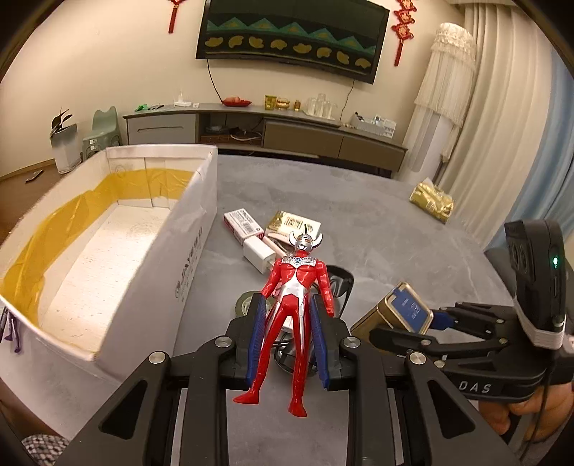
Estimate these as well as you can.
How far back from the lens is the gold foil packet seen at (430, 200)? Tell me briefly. In camera coordinates, the gold foil packet seen at (430, 200) has a depth of 520 mm.
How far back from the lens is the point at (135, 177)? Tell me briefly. In camera coordinates, the point at (135, 177) has a depth of 302 mm.
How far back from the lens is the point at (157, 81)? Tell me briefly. In camera coordinates, the point at (157, 81) has a depth of 1219 mm.
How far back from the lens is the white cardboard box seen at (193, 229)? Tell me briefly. In camera coordinates, the white cardboard box seen at (193, 229) has a depth of 229 mm.
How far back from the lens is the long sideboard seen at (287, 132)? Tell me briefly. In camera coordinates, the long sideboard seen at (287, 132) has a depth of 1405 mm.
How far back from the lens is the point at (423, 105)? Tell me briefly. In camera coordinates, the point at (423, 105) has a depth of 1292 mm.
